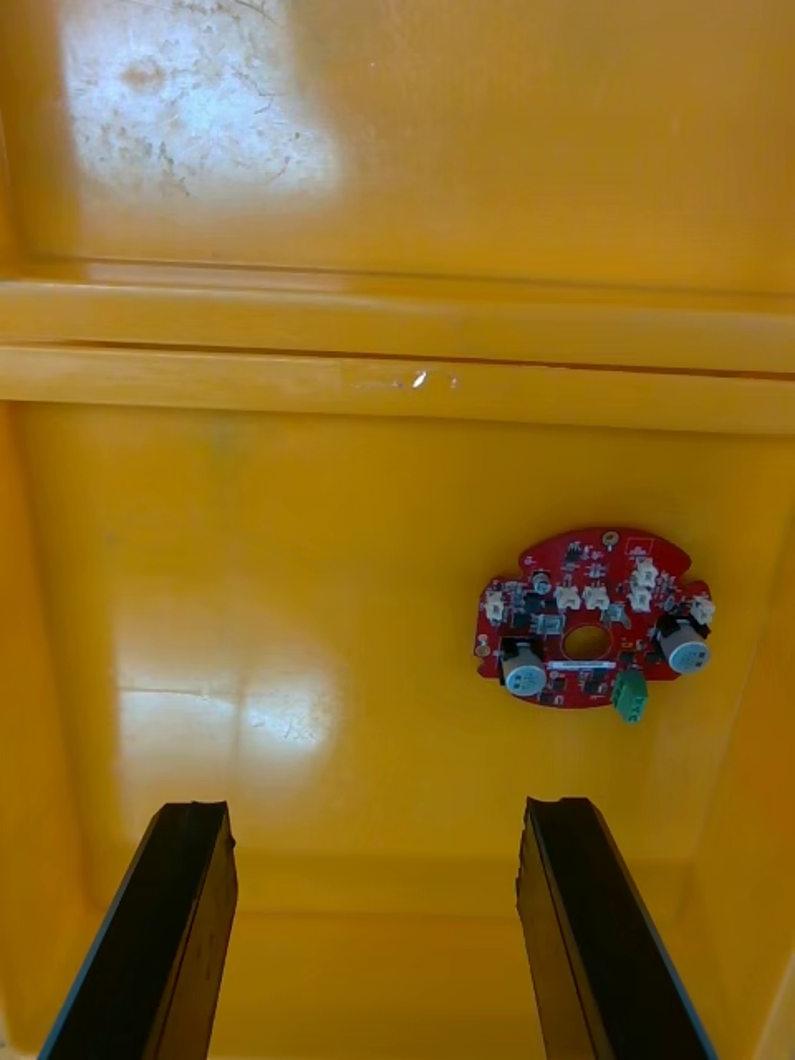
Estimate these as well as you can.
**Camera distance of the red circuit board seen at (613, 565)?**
Estimated at 0.246 m.

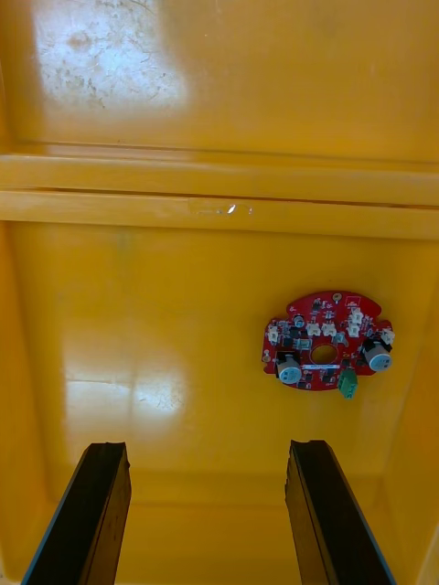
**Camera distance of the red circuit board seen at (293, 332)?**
Estimated at 0.254 m.

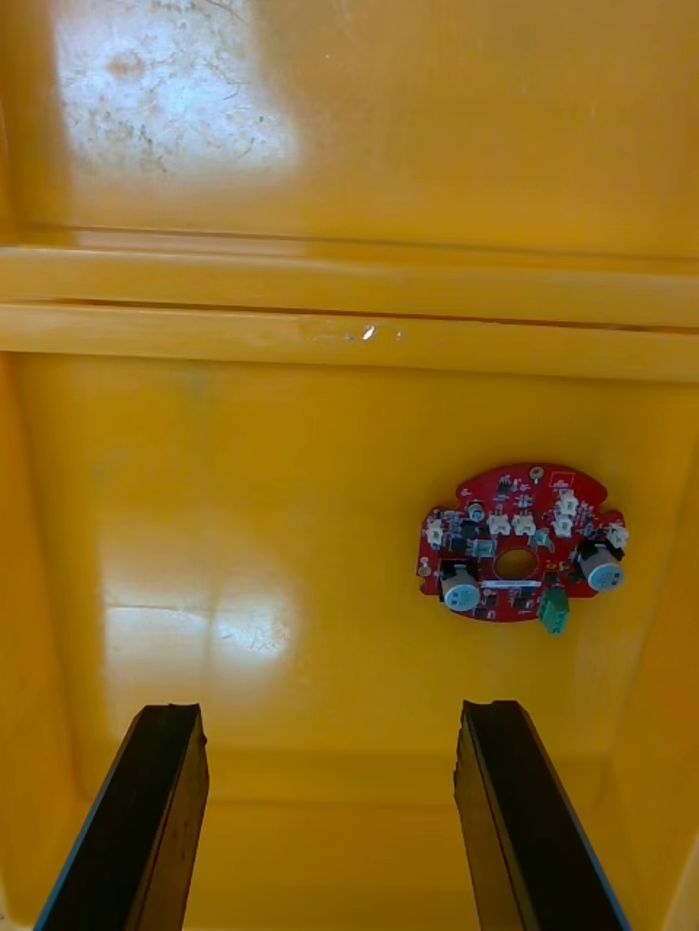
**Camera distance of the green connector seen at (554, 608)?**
Estimated at 0.266 m.

